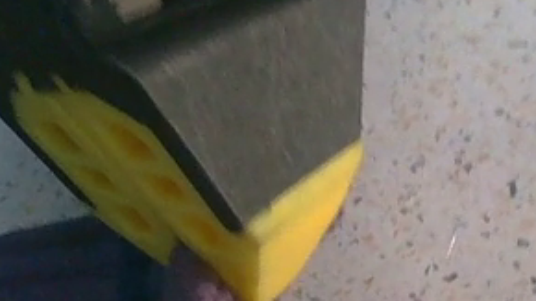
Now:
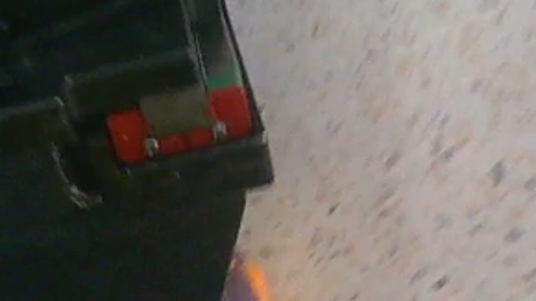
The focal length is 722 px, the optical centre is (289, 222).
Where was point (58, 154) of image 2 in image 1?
moved
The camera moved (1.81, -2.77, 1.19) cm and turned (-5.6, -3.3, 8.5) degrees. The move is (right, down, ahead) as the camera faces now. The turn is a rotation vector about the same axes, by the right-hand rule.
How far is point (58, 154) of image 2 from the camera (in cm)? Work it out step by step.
Same point in image 1: it moved, so can't triangulate
Depth ≈ 9.6 cm
